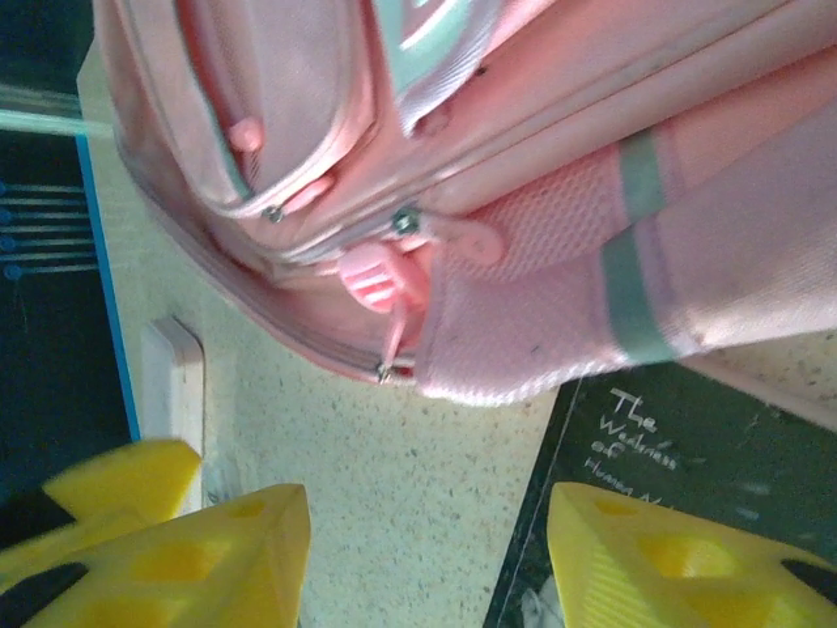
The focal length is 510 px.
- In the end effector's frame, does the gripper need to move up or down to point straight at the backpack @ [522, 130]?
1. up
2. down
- 1
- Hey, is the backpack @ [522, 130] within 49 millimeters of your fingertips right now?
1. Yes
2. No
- 2
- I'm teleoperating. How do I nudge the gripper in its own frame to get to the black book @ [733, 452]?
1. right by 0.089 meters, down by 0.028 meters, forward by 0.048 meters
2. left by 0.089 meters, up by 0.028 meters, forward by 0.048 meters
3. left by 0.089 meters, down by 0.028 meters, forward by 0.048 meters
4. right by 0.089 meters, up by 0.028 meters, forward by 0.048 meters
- 1
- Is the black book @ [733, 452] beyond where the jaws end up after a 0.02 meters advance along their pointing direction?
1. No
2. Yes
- 2
